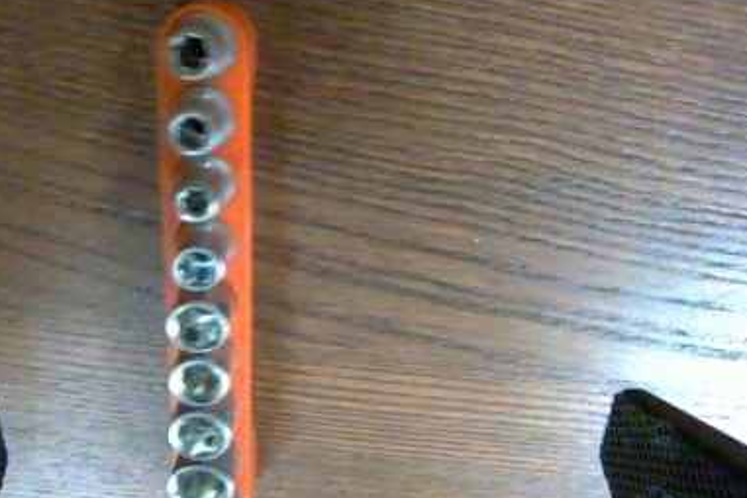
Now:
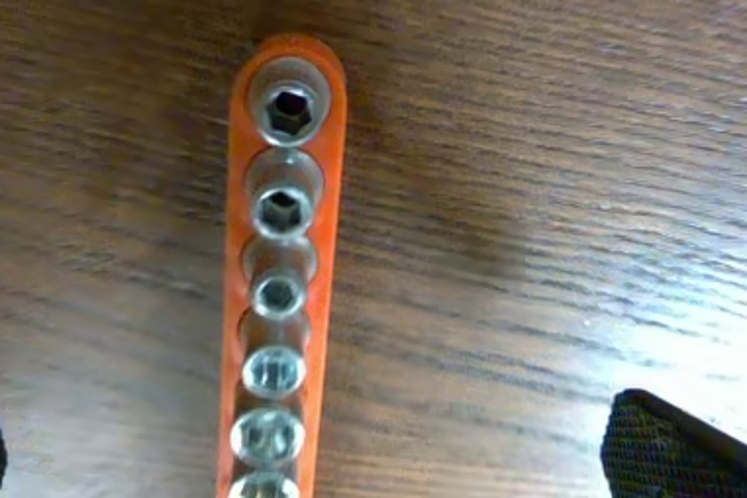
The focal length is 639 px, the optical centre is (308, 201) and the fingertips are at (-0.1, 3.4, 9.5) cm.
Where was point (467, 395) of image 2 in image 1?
[382, 307]
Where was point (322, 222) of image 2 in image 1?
[236, 148]
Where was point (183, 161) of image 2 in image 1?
[130, 107]
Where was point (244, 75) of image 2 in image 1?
[164, 29]
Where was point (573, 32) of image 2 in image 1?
out of view
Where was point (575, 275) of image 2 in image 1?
[462, 198]
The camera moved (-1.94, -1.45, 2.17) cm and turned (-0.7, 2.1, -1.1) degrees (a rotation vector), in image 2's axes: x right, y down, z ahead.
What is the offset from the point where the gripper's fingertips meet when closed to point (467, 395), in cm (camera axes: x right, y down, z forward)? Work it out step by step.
In image 1: (382, 307)
Lens distortion: small
Without the rotation = (382, 307) rotated by (0.7, -2.1, 1.1) degrees = (356, 300)
Disparity in x = 356 - 467 = -111 px
Pixels from centre = 356 - 308 = 48 px
Depth = (focal length * move right - pixels from centre * move ahead) / disparity = (639 * (-1.94) - 48 * 2.17) / (-111) = (-1239.66 - 104.16) / (-111) = -1343.82 / (-111) = 12.1 cm
Right of the camera = (x - centre x) * depth / focal length = (467 - 308) * 12.1 / 639 = 3.0 cm
Down from the camera = (y - centre y) * depth / focal length = (395 - 201) * 12.1 / 639 = 3.7 cm
From the fingertips = (right, down, depth) - fingertips = (3.0, 3.7, 12.1) - (-0.1, 3.4, 9.5) = (3.1, 0.3, 2.6) cm
Is that point where the fingertips would close? no
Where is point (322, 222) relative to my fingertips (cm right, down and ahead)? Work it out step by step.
In image 1: (236, 148)
Lens distortion: small
Without the rotation = (236, 148) rotated by (0.7, -2.1, 1.1) degrees = (213, 138)
Disparity in x = 213 - 322 = -109 px
Pixels from centre = 213 - 308 = -95 px
Depth = (focal length * move right - pixels from centre * move ahead) / disparity = (639 * (-1.94) - (-95) * 2.17) / (-109) = (-1239.66 - (-206.15)) / (-109) = -1033.51 / (-109) = 9.5 cm
Right of the camera = (x - centre x) * depth / focal length = (322 - 308) * 9.5 / 639 = 0.2 cm
Down from the camera = (y - centre y) * depth / focal length = (222 - 201) * 9.5 / 639 = 0.3 cm
From the fingertips = (right, down, depth) - fingertips = (0.2, 0.3, 9.5) - (-0.1, 3.4, 9.5) = (0.3, -3.1, 0.0) cm
Is that point where the fingertips would close? no
